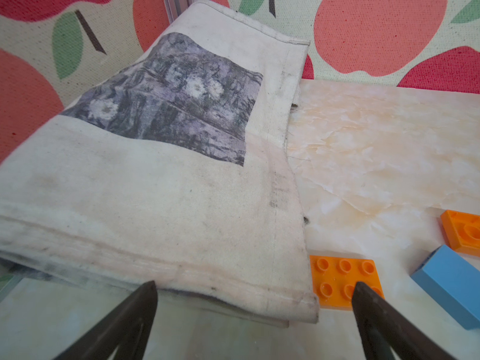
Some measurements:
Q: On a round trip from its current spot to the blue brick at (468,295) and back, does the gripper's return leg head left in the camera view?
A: Yes.
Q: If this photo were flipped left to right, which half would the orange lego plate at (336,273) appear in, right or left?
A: Left.
